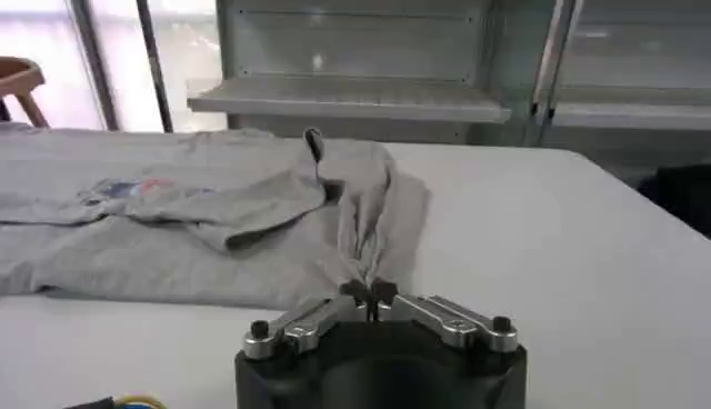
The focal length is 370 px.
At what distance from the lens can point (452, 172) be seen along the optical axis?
432 mm

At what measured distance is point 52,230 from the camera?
0.295 m

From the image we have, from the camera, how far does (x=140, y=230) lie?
0.293 m

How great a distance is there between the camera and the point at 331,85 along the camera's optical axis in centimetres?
121.7

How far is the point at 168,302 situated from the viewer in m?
0.235

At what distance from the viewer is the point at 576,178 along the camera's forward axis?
1.405 feet

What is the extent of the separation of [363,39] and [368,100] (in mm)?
361

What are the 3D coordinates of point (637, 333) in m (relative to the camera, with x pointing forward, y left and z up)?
(0.215, -0.164, -0.072)

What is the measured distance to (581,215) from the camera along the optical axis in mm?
348

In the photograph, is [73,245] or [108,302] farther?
[73,245]

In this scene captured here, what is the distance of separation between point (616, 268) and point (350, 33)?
48.02 inches

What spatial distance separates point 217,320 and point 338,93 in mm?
989

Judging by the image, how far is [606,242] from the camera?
0.998 ft

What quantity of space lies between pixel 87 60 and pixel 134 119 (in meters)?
0.291

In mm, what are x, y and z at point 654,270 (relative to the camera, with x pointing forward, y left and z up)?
(271, -219, -44)

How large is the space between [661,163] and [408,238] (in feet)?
5.154

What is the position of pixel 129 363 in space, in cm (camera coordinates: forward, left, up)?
(18.8, 11.9, -7.9)

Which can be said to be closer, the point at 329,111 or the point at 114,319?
the point at 114,319

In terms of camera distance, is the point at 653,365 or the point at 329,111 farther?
the point at 329,111

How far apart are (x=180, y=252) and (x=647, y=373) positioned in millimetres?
301

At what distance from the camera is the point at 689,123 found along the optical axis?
1.034 m

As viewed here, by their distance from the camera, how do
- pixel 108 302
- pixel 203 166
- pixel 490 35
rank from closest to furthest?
1. pixel 108 302
2. pixel 203 166
3. pixel 490 35

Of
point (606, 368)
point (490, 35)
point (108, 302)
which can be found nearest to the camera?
point (606, 368)
